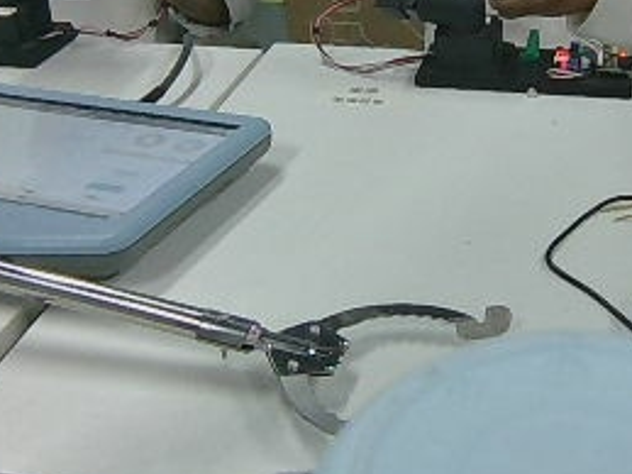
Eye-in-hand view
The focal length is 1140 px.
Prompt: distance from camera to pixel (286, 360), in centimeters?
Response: 65.2 centimeters

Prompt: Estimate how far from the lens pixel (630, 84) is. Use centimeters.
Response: 97.7 centimeters

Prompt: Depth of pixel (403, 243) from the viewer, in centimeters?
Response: 79.0 centimeters

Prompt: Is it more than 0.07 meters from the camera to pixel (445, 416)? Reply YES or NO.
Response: YES

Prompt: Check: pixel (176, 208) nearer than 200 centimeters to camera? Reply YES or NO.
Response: YES

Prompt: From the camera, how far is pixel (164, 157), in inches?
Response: 33.4 inches

